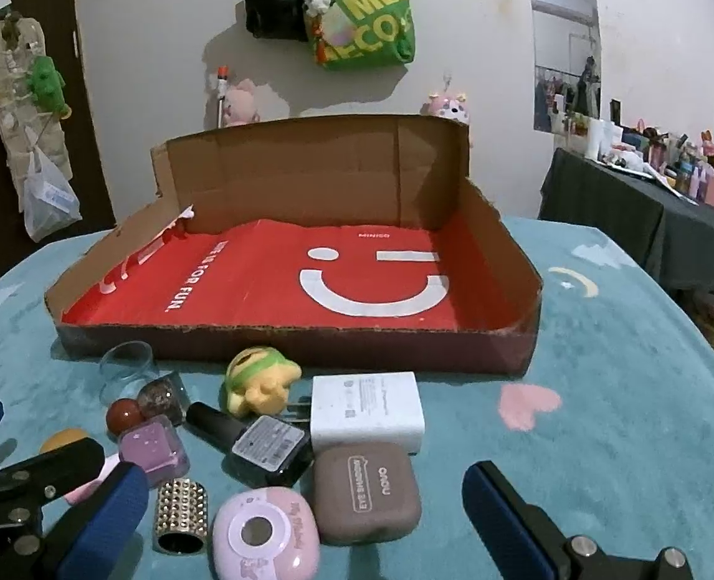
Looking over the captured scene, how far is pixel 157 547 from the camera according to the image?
0.129 m

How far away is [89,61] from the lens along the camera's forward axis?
1.101m

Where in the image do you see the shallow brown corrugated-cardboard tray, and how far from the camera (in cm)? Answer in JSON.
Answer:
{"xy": [428, 169], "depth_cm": 42.3}

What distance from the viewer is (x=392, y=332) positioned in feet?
0.703

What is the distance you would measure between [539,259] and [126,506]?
0.445 meters

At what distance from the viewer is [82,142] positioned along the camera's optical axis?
1192 mm

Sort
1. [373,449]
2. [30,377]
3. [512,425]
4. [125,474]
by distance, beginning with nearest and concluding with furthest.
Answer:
[125,474] → [373,449] → [512,425] → [30,377]

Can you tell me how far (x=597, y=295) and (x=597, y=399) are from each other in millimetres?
165

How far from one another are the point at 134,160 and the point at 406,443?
1.637m

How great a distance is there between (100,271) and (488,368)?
337 mm

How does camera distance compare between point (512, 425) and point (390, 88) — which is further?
point (390, 88)

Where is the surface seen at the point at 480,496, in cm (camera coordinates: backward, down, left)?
(-9.2, 5.5, -3.7)

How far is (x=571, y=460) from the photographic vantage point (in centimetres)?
17.9

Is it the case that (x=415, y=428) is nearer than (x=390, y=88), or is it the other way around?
(x=415, y=428)

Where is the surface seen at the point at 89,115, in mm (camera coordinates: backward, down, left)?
(-1206, -807, 1071)

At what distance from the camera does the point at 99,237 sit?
1.797ft

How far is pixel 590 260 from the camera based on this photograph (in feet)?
1.390

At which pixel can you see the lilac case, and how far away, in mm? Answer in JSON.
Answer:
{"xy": [265, 542], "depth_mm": 122}

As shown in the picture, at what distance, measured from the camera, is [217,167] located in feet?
1.422
